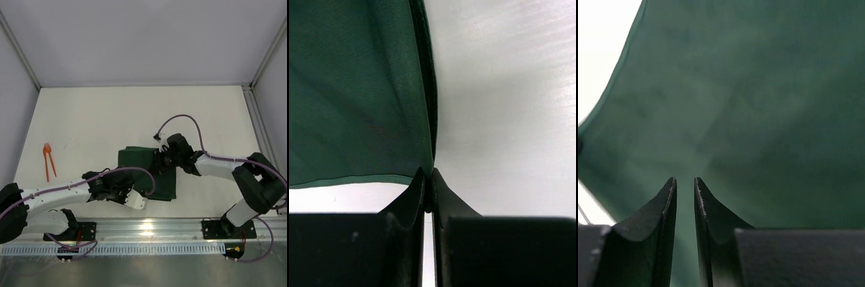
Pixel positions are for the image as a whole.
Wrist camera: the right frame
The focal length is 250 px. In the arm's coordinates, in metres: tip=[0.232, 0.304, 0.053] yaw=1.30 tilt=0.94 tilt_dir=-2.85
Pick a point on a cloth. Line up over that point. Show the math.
Cloth: at (771, 96)
Where the gripper would land: (716, 173)
Offset right in the picture: about 0.037 m
Offset up in the picture: about 0.052 m
Picture right, in the arm's axes = (cos(yaw), sin(yaw)) = (cos(1.30), sin(1.30)) = (0.267, 0.964)
Picture up, in the arm's axes = (-sin(yaw), cos(yaw)) = (-0.964, 0.267)
Move = offset right * picture right + offset up * picture up = 0.037 * (0.267, 0.964) + 0.052 * (-0.964, 0.267) = (-0.040, 0.050) m
Target = tip + move = (0.232, 0.304) + (-0.040, 0.050) = (0.192, 0.354) m
Distance to move = sqrt((-0.040)^2 + 0.050^2) = 0.064 m
Lined up already (within 0.02 m)? 0.064 >= 0.02, so no
